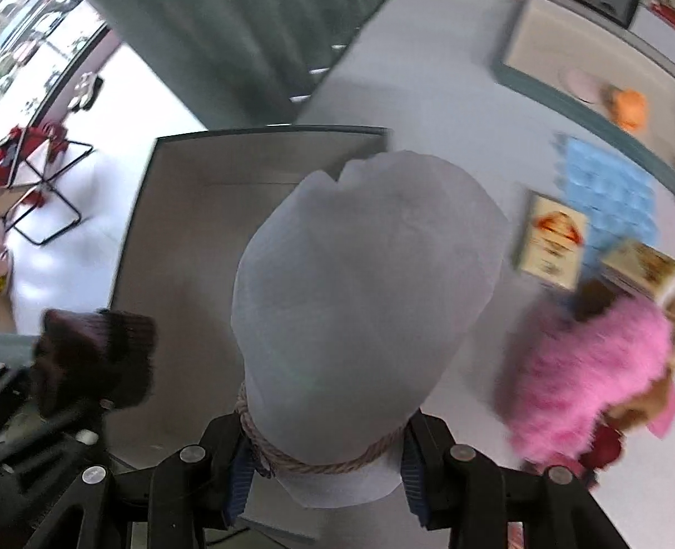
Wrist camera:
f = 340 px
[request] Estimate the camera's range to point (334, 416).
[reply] ~0.069 m
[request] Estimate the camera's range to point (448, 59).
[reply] ~0.330 m
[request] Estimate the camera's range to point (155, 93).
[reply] ~1.224 m
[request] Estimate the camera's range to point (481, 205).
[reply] ~0.067 m
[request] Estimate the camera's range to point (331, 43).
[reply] ~0.943 m
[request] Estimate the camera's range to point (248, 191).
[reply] ~0.334 m
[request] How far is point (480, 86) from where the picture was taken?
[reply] ~0.315 m
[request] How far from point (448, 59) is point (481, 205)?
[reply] ~0.370 m
